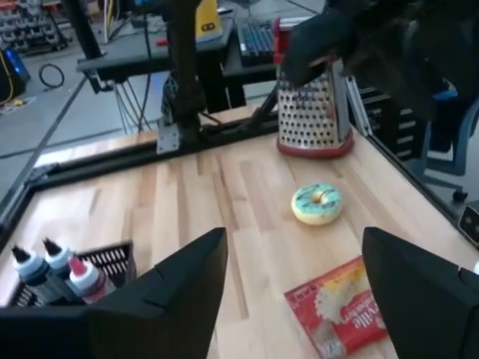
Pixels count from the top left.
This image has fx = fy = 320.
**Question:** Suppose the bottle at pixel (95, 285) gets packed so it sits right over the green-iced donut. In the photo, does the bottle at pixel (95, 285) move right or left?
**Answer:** Right.

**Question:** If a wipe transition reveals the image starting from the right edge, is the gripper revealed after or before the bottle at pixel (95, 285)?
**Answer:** Before.

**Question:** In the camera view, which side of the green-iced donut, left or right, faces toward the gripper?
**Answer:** Left.

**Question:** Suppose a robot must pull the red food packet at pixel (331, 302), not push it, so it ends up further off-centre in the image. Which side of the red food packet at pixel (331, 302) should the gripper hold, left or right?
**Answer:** Right.

